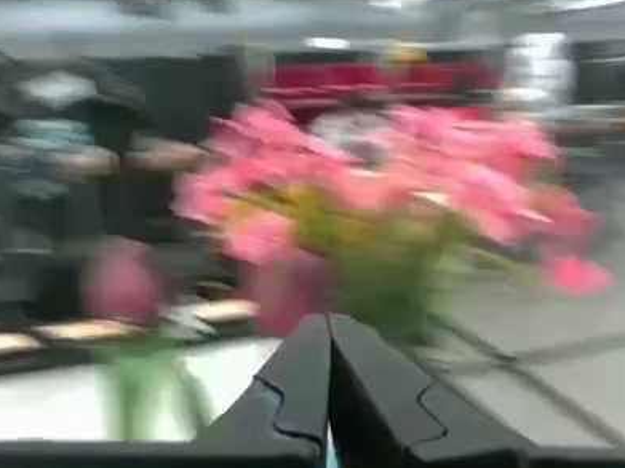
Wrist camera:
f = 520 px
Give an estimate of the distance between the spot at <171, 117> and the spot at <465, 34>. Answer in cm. About 280.1 centimeters.
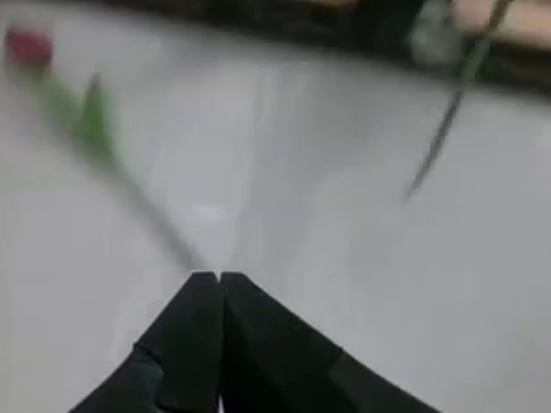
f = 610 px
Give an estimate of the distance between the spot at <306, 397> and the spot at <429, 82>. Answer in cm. About 56.4 centimeters.
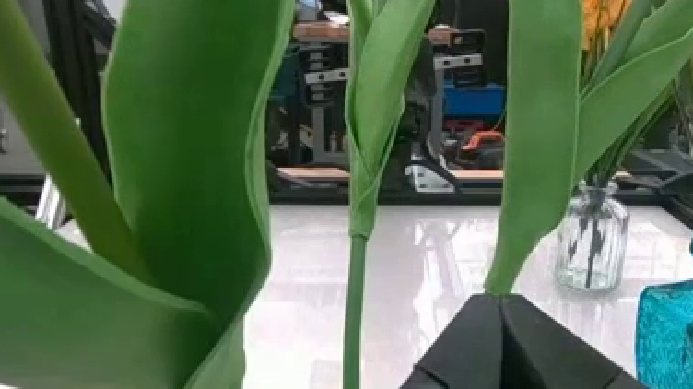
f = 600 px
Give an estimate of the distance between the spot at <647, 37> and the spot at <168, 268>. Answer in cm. About 11.5 centimeters.
